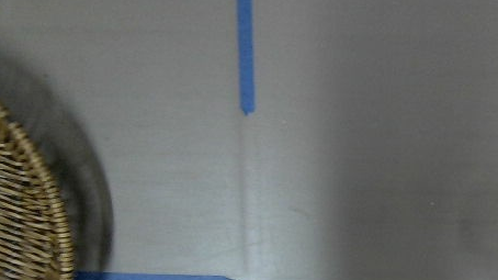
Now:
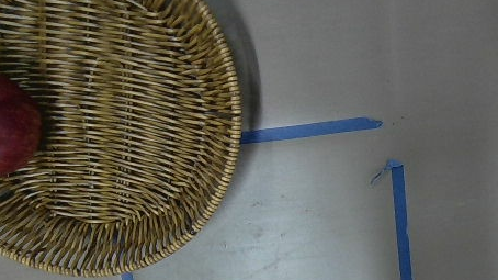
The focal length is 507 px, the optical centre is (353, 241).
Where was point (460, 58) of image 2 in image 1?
[330, 233]
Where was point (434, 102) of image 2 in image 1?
[300, 272]
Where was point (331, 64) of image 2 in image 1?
[193, 218]
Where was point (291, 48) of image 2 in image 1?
[151, 197]
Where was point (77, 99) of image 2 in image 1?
out of view
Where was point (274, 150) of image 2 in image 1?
out of view
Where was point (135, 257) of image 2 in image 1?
out of view
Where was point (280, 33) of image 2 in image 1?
[141, 180]
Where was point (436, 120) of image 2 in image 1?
out of view
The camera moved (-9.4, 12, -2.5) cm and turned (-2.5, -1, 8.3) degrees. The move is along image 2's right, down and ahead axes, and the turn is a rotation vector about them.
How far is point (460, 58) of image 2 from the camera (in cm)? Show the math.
Same point in image 1: (330, 233)
Lens distortion: small
Without the rotation = (330, 233) rotated by (2.5, 1, -8.3) degrees = (336, 214)
Parallax in y = 214 − 58 = 156 px
Pixels from centre = 214 − 241 = -27 px
Depth = (focal length × move down − pixels from centre × move ahead) ÷ parallax = (507 × 12 − (-27) × (-2.5)) ÷ 156 = (6084 − 67.5) ÷ 156 = 6016.5 ÷ 156 = 38.6 cm
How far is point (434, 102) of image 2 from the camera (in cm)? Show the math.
Same point in image 1: (300, 272)
Lens distortion: small
Without the rotation = (300, 272) rotated by (2.5, 1, -8.3) degrees = (312, 257)
Parallax in y = 257 − 102 = 155 px
Pixels from centre = 257 − 241 = 16 px
Depth = (focal length × move down − pixels from centre × move ahead) ÷ parallax = (507 × 12 − 16 × (-2.5)) ÷ 155 = (6084 − (-40)) ÷ 155 = 6124 ÷ 155 = 39.5 cm
